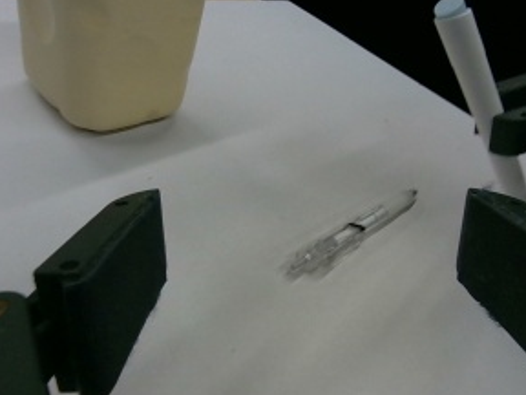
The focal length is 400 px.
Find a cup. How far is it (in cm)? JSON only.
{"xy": [110, 15], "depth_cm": 19.5}
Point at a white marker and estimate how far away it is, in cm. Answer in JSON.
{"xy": [453, 19], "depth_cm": 15.2}
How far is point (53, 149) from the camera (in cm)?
23.0
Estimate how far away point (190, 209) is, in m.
0.231
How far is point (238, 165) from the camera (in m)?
0.276
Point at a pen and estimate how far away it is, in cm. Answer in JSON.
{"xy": [315, 258], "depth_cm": 22.6}
